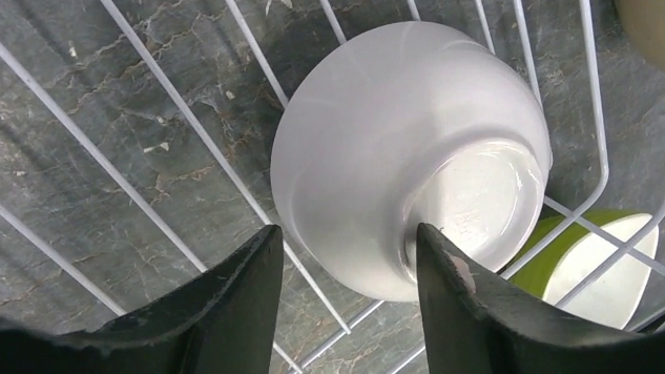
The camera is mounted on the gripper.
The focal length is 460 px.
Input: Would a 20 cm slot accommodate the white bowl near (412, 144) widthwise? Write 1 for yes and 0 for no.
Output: 1
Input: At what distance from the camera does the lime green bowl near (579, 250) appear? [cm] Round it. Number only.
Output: 24
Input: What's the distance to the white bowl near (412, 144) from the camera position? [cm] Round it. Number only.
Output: 14
